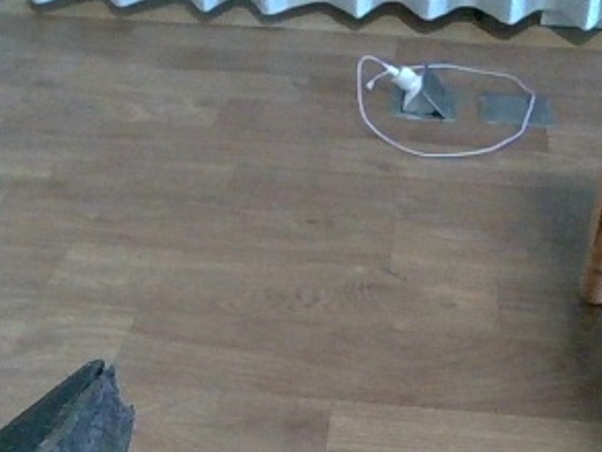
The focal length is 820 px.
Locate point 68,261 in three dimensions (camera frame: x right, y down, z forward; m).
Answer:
(-0.293, 0.046, 1.070)

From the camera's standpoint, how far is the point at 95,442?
9.1 cm

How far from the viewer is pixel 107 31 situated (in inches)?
68.45

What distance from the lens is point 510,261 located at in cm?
105.5

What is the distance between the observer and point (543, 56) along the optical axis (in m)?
1.641

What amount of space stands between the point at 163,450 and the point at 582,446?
0.412m

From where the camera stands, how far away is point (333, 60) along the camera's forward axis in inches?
63.86

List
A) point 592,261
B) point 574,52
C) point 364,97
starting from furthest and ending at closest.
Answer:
point 574,52 > point 364,97 > point 592,261

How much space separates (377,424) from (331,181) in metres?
0.486

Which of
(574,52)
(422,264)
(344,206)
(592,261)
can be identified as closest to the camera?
(592,261)

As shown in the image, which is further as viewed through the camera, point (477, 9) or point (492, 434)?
point (477, 9)

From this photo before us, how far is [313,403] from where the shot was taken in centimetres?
85.4

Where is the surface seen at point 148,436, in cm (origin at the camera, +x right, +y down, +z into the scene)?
(-14.9, 20.8, 82.4)

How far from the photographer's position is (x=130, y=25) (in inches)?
69.81

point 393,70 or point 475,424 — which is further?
point 393,70

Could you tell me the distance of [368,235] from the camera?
43.69 inches

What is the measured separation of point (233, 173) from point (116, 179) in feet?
0.560

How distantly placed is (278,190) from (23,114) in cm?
49.8

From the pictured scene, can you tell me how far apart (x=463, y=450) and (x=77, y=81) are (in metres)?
1.049

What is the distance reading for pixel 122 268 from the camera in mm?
1056

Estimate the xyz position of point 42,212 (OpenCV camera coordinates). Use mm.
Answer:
(-355, -18, 1167)

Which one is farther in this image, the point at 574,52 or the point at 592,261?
the point at 574,52

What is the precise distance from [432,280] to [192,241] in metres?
0.321
